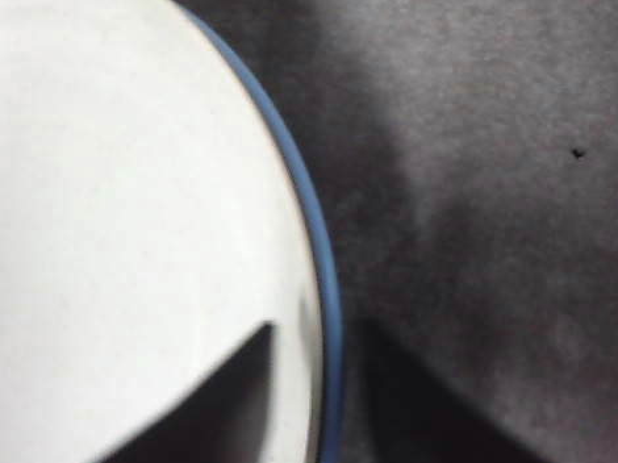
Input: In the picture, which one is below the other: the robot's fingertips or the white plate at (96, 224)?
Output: The robot's fingertips.
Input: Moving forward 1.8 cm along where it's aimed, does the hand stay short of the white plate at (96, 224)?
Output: Yes.
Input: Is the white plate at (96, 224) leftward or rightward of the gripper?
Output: Left.
